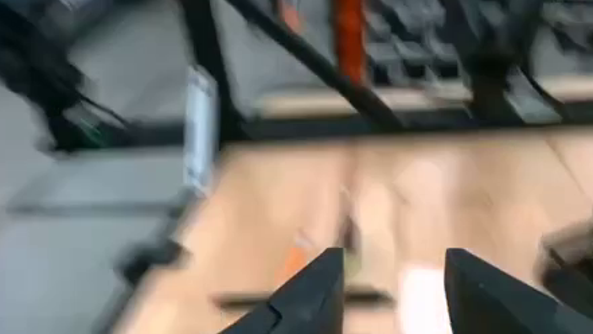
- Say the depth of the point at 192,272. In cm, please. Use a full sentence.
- The point at 192,272 is at a depth of 40.6 cm.
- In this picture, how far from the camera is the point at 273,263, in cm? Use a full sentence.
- The point at 273,263 is at a depth of 39.9 cm.
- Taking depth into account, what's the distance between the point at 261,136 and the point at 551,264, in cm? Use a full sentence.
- A string stretched from the point at 261,136 to the point at 551,264 would measure 40.5 cm.
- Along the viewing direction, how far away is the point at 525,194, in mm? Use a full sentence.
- Seen from the camera, the point at 525,194 lies at a depth of 427 mm.
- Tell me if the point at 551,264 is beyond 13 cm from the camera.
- Yep.
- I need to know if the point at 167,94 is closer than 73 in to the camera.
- Nope.
